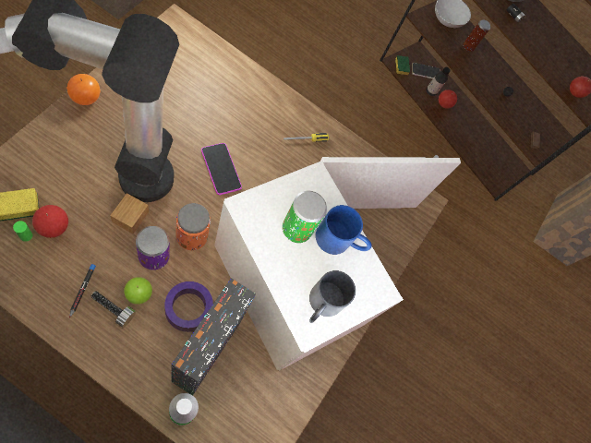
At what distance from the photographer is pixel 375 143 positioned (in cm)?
235.7

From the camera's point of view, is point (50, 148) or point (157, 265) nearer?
point (157, 265)

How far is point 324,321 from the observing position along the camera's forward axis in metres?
1.072

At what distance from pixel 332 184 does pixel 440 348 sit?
1.131 m

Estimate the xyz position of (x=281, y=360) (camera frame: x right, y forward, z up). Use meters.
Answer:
(-0.032, 1.210, -0.310)

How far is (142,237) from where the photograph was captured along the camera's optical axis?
4.016 feet

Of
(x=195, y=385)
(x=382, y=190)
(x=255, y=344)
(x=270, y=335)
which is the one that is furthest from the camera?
(x=382, y=190)

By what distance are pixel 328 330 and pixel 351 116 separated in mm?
1493

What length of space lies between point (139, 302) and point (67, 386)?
71.8 cm

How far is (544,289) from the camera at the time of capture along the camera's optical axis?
225.3cm

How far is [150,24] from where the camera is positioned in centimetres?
93.7

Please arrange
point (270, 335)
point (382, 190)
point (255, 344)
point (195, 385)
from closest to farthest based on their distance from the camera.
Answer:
point (195, 385) → point (270, 335) → point (255, 344) → point (382, 190)

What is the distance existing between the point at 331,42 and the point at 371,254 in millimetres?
1642

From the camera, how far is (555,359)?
2.140 meters

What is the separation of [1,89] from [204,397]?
1.557m

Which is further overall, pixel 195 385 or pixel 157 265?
pixel 157 265

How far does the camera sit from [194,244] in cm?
130.5

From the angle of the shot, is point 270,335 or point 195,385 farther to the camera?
point 270,335

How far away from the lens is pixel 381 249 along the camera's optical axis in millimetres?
1462

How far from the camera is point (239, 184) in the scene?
1.439m

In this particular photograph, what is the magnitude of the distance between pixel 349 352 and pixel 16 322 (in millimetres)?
1145

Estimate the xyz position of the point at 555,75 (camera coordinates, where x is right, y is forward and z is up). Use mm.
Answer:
(914, 1904, 515)

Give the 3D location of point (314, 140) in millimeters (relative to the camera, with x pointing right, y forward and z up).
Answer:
(54, 1533, 229)
